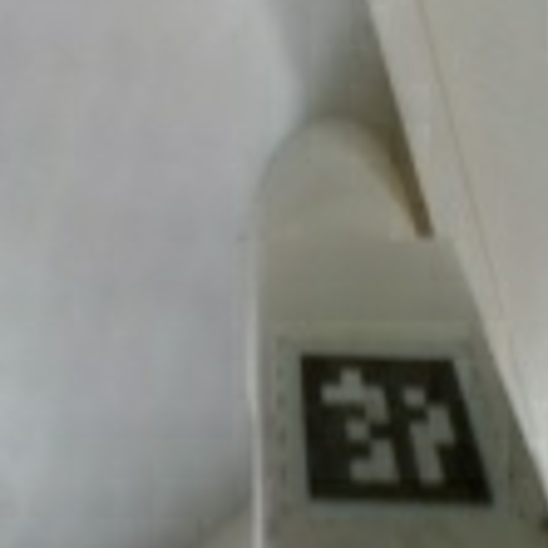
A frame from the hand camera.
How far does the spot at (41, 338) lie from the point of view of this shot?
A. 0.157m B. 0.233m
A. 0.157m
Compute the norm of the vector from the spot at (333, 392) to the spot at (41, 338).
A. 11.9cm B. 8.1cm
B. 8.1cm
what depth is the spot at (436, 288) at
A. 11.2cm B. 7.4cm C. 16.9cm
A. 11.2cm
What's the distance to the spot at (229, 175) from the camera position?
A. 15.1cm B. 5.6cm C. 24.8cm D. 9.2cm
A. 15.1cm
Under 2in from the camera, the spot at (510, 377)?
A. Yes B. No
B. No
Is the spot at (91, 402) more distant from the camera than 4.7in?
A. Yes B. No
A. Yes
